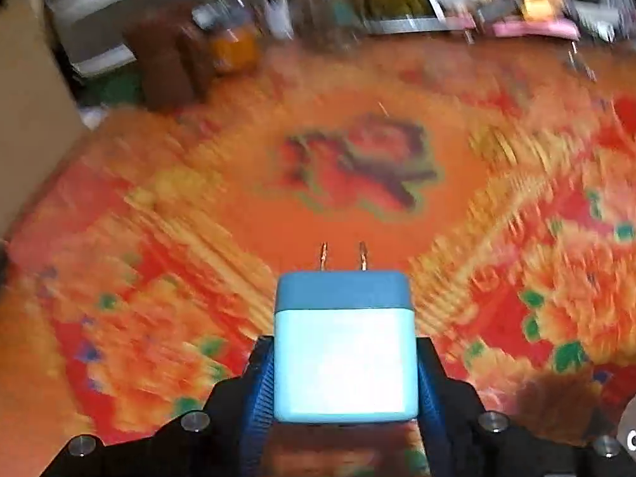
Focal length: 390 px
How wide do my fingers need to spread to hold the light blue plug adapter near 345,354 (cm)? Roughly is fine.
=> 4 cm.
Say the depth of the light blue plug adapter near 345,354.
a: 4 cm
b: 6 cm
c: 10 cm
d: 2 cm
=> c
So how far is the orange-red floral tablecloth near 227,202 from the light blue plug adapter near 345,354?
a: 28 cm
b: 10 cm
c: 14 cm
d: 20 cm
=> d
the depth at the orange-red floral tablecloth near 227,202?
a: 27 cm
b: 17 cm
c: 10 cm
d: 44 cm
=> a
